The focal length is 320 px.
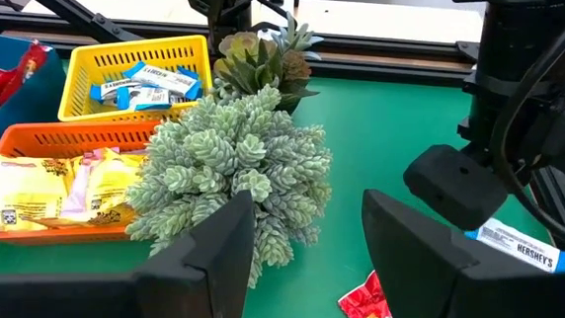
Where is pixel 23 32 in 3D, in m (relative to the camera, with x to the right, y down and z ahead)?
(-0.381, -0.186, 0.453)

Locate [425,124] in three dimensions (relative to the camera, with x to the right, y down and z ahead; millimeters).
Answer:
(177, -42, 400)

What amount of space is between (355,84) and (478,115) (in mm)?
207

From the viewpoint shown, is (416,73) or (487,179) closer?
(487,179)

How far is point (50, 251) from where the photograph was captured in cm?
29.1

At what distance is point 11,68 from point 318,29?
0.43m

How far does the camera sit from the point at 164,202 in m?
0.20

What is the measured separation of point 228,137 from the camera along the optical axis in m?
0.22

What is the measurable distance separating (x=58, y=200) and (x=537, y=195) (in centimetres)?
48.3

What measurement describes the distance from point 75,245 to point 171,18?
1.176 feet

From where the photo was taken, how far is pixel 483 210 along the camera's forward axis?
0.22 m

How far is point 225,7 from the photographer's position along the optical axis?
0.36m

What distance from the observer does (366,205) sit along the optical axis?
0.10m

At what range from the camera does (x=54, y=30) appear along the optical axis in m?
0.45

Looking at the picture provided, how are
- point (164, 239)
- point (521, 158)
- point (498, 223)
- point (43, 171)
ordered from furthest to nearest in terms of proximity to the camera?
point (498, 223) > point (43, 171) > point (521, 158) > point (164, 239)

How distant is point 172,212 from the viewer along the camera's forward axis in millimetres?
198

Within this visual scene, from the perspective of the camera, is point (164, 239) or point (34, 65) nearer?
point (164, 239)
